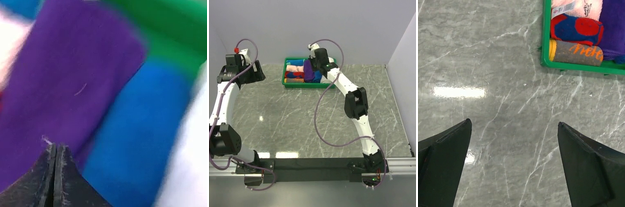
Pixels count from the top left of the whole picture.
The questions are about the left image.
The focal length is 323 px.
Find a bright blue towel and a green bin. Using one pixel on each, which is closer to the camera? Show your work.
Bright blue towel: pixel (136, 132), depth ~ 21.6 cm
Green bin: pixel (160, 9), depth ~ 24.2 cm
Comparison: 21.6 < 24.2
Closer: bright blue towel
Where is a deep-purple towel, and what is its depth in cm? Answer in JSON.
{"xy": [62, 91], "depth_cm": 21.2}
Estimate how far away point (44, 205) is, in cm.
8.4
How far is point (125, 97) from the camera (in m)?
0.22
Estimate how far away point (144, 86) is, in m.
0.22
